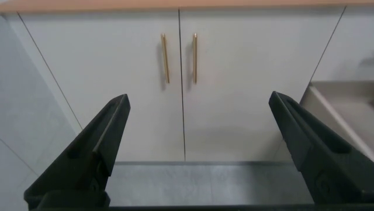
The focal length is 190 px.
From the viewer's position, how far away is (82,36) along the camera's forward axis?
500mm

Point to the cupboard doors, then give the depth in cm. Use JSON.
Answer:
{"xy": [182, 76], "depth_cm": 57.9}

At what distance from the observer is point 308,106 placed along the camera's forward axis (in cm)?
62.0

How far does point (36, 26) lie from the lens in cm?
48.6

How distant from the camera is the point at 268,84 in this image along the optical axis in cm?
59.3

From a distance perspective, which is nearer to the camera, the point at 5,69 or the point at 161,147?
the point at 5,69

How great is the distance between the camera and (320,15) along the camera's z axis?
1.494ft

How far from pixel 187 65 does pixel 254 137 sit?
421 mm

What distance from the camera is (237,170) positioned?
958 mm

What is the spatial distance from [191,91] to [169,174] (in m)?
0.52

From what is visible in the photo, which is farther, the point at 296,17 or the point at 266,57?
the point at 266,57

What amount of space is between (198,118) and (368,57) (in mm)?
537

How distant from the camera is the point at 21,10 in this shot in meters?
0.45

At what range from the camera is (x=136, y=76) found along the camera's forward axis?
0.58 m

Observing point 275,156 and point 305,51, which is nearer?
point 305,51

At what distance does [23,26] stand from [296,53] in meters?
0.74

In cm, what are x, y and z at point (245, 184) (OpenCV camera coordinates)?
(28.8, 36.2, 90.5)

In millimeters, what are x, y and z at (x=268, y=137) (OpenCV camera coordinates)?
(337, 117, 768)
